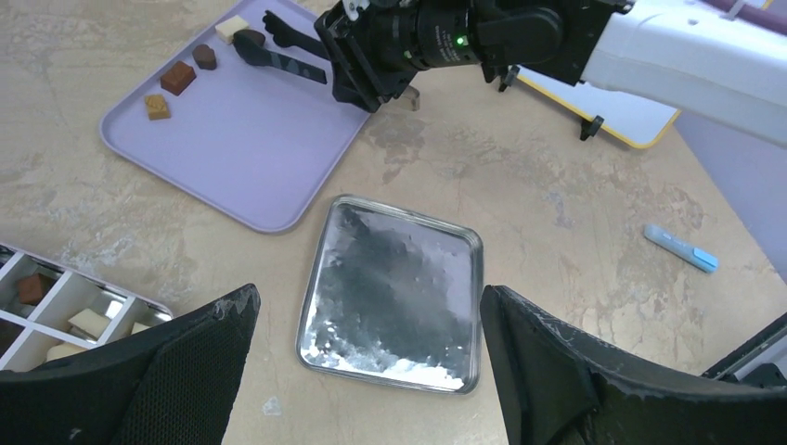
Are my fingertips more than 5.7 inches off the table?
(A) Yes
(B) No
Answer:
A
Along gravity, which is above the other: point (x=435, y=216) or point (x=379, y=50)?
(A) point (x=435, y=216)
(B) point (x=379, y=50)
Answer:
B
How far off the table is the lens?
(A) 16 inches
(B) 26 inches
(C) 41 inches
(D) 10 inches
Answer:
A
